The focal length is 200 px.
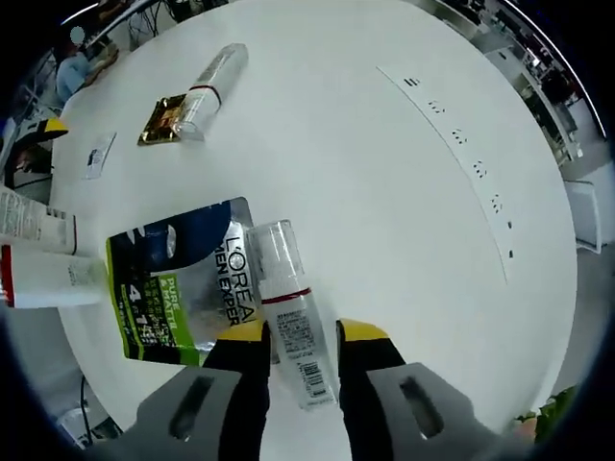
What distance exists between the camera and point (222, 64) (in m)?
0.13

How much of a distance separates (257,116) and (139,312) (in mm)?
192

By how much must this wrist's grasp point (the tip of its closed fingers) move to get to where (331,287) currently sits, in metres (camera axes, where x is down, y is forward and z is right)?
(-0.018, 0.001, 0.006)

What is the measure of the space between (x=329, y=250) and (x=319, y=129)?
3.75 inches

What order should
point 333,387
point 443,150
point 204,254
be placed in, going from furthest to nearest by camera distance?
point 443,150 > point 204,254 > point 333,387

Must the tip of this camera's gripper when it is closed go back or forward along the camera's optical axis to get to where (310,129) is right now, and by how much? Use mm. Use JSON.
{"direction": "forward", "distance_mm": 20}

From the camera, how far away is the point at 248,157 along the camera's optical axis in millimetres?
142

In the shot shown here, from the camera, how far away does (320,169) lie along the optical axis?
0.466ft

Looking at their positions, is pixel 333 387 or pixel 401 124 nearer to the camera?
pixel 333 387

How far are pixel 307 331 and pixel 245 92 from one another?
20.1cm

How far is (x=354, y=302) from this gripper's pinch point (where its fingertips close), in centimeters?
2.3

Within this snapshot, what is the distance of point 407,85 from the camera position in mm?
164

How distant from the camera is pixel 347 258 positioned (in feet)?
0.43

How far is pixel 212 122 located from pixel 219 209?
8.5cm

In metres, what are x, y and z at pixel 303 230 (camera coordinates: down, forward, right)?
(-0.001, 0.135, -0.001)

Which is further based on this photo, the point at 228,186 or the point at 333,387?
the point at 228,186

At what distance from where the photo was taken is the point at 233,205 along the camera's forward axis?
0.13m

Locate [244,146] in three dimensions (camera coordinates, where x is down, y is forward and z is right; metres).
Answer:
(-0.066, 0.144, -0.047)

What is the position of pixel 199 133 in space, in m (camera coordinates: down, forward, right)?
(-0.081, 0.138, -0.087)

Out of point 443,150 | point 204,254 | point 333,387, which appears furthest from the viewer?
point 443,150

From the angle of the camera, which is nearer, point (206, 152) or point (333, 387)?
point (333, 387)

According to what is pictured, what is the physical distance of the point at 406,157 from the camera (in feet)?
0.48

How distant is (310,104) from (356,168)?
0.07 m

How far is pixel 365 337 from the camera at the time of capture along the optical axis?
85 millimetres

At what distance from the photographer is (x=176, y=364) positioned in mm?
109

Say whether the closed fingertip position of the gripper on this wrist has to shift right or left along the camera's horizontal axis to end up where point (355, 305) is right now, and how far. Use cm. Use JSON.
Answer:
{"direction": "right", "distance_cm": 2.3}

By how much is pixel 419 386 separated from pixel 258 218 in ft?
0.42
